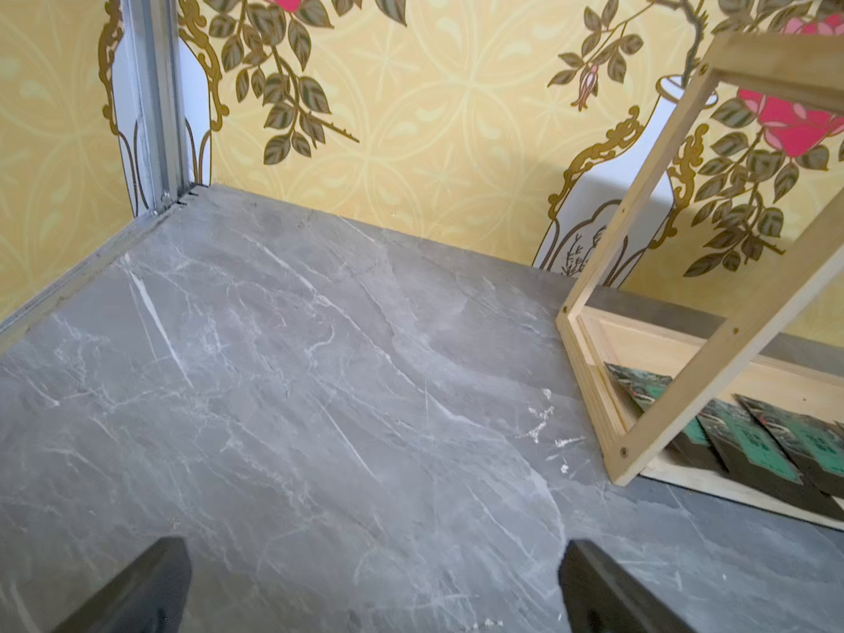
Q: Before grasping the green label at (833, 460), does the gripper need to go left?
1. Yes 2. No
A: 2
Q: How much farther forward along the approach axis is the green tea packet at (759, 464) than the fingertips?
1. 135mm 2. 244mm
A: 1
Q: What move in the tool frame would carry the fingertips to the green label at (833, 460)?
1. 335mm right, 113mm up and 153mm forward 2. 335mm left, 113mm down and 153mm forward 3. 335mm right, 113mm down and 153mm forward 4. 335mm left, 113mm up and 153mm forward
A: 3
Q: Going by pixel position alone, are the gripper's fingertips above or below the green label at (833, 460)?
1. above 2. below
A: 2
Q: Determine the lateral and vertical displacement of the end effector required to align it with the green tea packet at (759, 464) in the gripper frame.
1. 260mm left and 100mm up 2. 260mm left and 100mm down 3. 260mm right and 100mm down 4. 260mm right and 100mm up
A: 3
